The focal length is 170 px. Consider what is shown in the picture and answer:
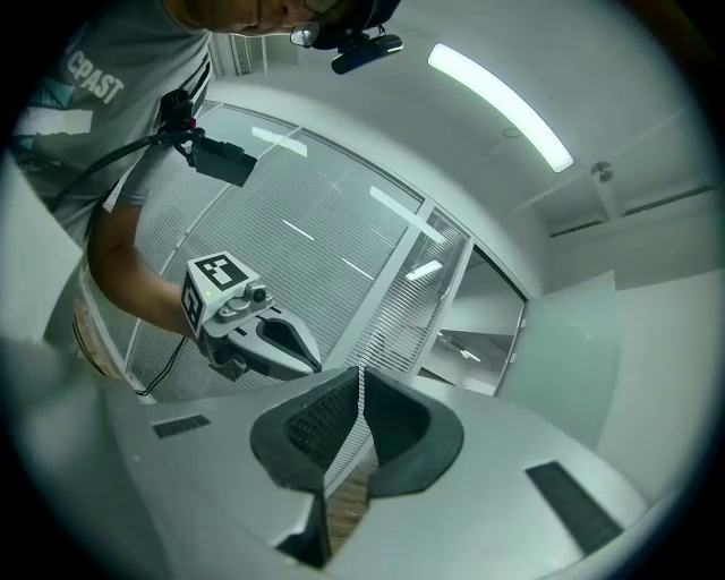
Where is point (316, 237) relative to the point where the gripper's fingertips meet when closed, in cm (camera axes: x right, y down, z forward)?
(-29.0, -36.8, 93.8)

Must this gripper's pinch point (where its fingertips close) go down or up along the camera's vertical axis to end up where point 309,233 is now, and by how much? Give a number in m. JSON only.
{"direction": "up", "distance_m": 0.391}

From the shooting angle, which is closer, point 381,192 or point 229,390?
point 229,390

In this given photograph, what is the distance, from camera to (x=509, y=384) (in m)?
1.144

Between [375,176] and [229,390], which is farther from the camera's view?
[375,176]

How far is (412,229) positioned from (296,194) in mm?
864

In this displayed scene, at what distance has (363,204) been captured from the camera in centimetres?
113.9

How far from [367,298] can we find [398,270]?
28.3cm

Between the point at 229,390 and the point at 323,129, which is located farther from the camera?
the point at 323,129

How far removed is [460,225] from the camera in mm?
1279

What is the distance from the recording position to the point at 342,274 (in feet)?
3.444

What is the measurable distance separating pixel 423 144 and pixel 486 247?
3.795 feet

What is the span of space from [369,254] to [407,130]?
1395 millimetres

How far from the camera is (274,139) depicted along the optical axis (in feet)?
3.473

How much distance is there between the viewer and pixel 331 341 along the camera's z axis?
3.245ft

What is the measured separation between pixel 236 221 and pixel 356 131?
1251 mm

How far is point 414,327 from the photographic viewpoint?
1.109 metres

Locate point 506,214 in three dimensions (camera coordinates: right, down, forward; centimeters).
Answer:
(154.4, -77.6, 143.5)

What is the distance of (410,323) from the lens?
110.6 centimetres

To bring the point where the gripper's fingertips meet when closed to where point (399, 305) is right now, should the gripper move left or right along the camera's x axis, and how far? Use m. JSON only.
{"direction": "right", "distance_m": 0.244}

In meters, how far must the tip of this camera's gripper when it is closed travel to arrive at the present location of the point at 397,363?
1.082

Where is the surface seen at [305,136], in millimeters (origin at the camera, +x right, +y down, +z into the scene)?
(-489, -1269, 1125)

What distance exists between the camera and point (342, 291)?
1038mm

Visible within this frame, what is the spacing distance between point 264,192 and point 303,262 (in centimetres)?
60.5

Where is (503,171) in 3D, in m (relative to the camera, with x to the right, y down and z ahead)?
(1.677, -1.378, 1.463)
